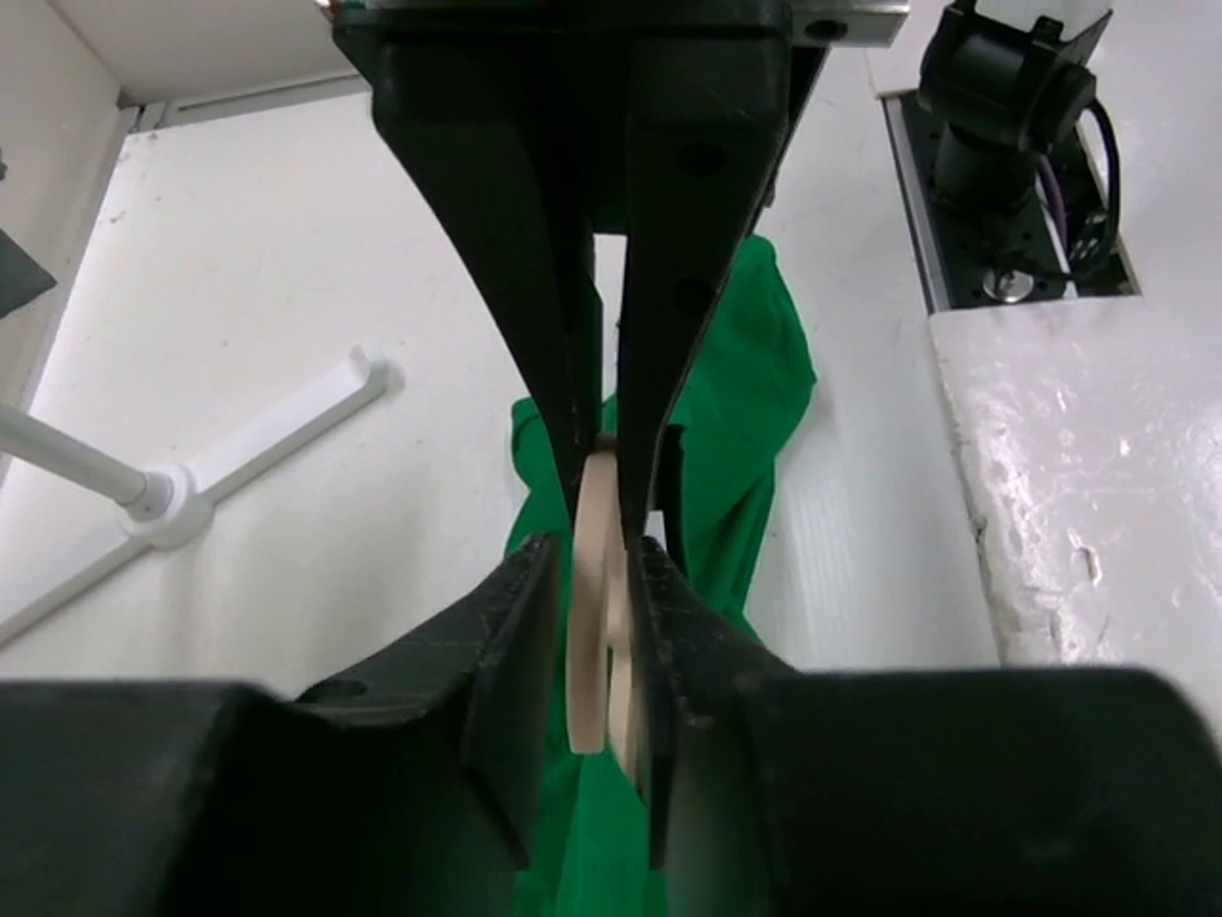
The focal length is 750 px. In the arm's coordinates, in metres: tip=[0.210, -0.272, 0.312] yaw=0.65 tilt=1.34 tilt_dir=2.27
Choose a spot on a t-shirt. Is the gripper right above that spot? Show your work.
T-shirt: at (736, 421)
Going straight down, the gripper lands at: (596, 562)
Offset right in the image: about 0.024 m
Offset up in the image: about 0.166 m
Image right, in the arm's axes = (cos(yaw), sin(yaw)) = (cos(0.65), sin(0.65)) = (0.796, 0.605)
Image up, in the arm's axes = (-sin(yaw), cos(yaw)) = (-0.605, 0.796)
Move = offset right * image right + offset up * image up = 0.024 * (0.796, 0.605) + 0.166 * (-0.605, 0.796) = (-0.081, 0.147) m
Goal = tip + move = (0.210, -0.272) + (-0.081, 0.147) = (0.129, -0.125) m
Distance to move = sqrt((-0.081)^2 + 0.147^2) = 0.168 m
Lined up (within 0.02 m)? 0.168 >= 0.02, so no
